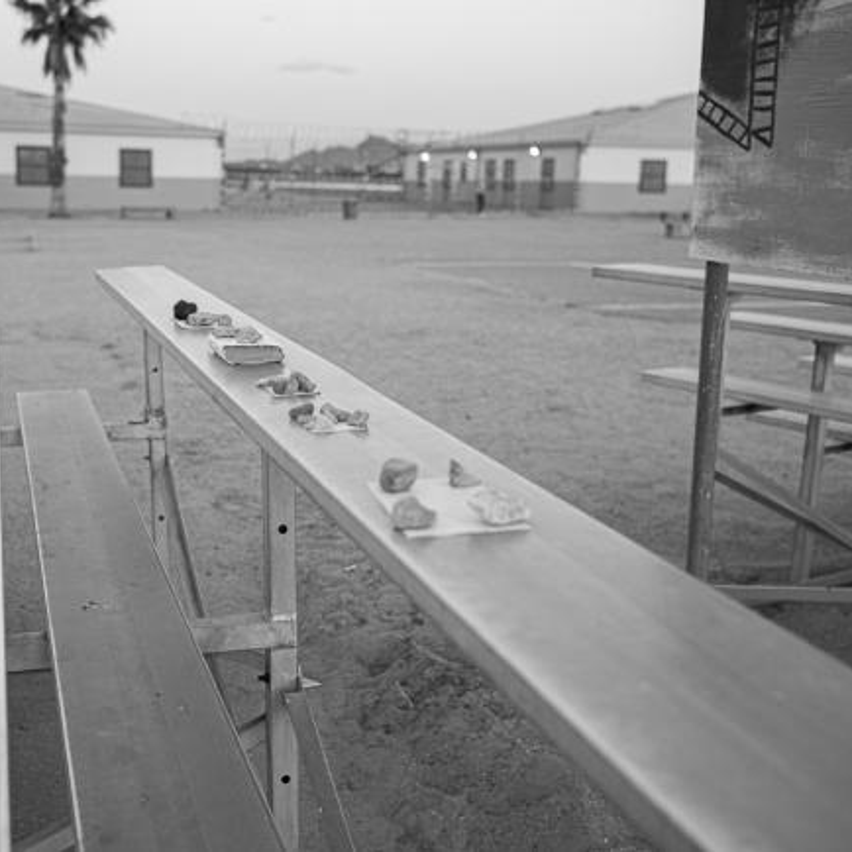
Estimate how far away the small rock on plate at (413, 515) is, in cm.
164.3
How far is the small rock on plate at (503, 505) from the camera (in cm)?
167.7
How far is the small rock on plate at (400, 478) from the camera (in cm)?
179.7
